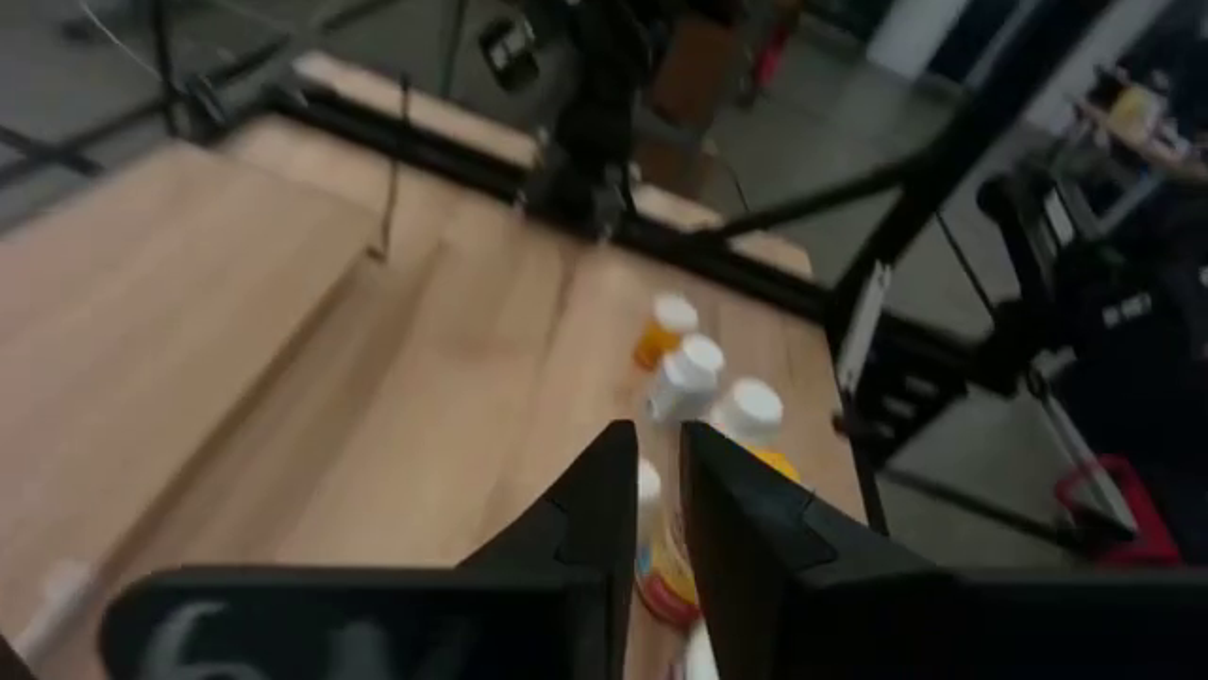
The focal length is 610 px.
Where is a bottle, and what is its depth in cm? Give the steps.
Pixel: (672, 322)
Edge pixels: (653, 369), (681, 298)
Apparent span = √((681 - 653)² + (369 - 298)²) = 76 px
Actual span ≈ 7.7 cm
Distance = focal length × actual span / apparent span = 610 × 7.7 / 76 = 61.8 cm
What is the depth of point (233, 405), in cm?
38.6
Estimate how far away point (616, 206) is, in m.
0.765
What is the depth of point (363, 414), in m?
0.466
